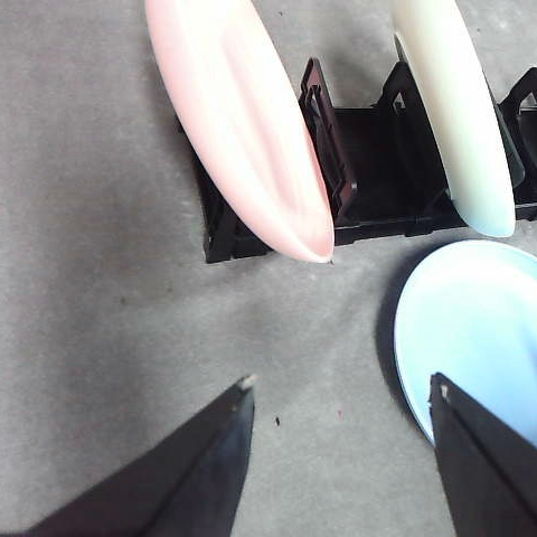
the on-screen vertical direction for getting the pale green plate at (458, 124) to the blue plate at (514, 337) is down
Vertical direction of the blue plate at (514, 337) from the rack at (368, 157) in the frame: down
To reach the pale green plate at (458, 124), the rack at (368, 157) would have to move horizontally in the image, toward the right.
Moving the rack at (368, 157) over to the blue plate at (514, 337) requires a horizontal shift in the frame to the right.
